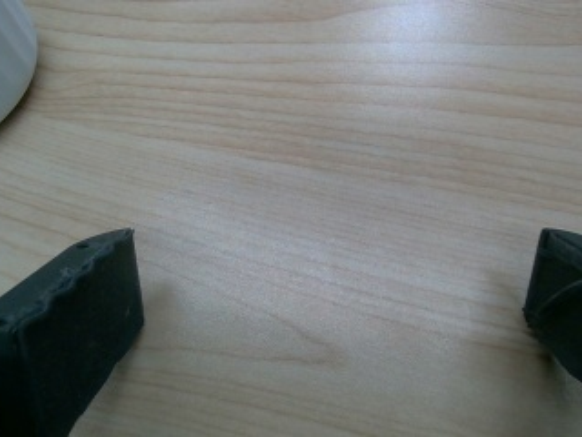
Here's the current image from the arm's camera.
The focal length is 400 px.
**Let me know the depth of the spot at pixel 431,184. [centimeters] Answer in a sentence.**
Along the camera's viewing axis, the spot at pixel 431,184 is 11.1 cm out.

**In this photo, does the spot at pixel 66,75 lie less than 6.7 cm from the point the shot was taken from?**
Nope

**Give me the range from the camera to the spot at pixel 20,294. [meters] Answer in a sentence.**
The range from the camera to the spot at pixel 20,294 is 0.060 m.

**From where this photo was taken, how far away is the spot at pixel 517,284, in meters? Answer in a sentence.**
In camera coordinates, the spot at pixel 517,284 has a depth of 0.097 m.

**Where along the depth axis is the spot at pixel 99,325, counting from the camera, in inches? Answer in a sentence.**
Along the camera's viewing axis, the spot at pixel 99,325 is 2.7 in out.

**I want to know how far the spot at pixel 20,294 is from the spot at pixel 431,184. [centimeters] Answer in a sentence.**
A straight line from the spot at pixel 20,294 to the spot at pixel 431,184 would be 9.8 cm long.

